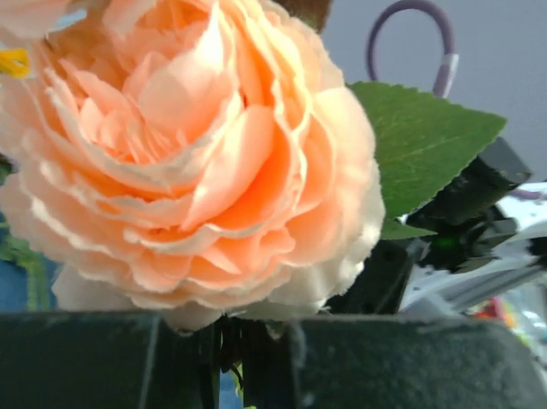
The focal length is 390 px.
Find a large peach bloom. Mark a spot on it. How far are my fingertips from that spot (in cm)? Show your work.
Where the fingertips would meet: pixel (236, 246), depth ≈ 14.9 cm
Large peach bloom: pixel (183, 131), depth ≈ 6.7 cm
Ahead = object depth − fingertip depth = 6.7 − 14.9 = -8.2 cm
Right of the fingertips ≈ -0.8 cm
Down from the fingertips ≈ -3.0 cm
Total distance = √(ahead² + right² + down²) = √((-8.2)² + (-0.8)² + (-3.0)²) = 8.8 cm
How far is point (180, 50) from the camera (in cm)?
6.8
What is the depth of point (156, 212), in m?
0.066
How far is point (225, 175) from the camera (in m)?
0.066
